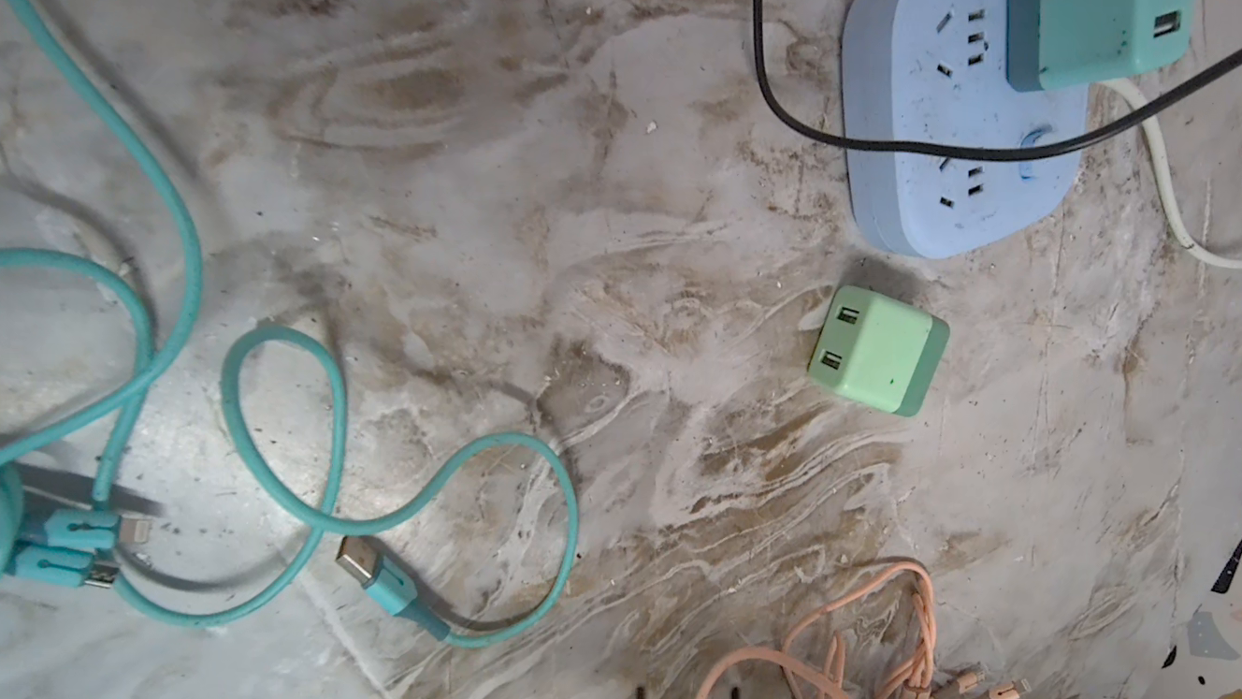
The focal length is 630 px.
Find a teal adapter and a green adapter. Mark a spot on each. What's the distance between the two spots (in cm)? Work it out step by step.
Teal adapter: pixel (1097, 2), depth ≈ 19.0 cm
Green adapter: pixel (877, 353), depth ≈ 24.8 cm
Gap in the image plane ≈ 10.6 cm
Depth gap = 24.8 − 19.0 = 5.8 cm
Distance = √(gap in the image plane² + depth gap²) = √(10.6² + 5.8²) = 12.1 cm
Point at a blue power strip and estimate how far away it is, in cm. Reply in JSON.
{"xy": [907, 95], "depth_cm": 21.2}
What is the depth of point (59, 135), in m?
0.15
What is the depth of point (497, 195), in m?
0.20
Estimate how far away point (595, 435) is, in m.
0.24
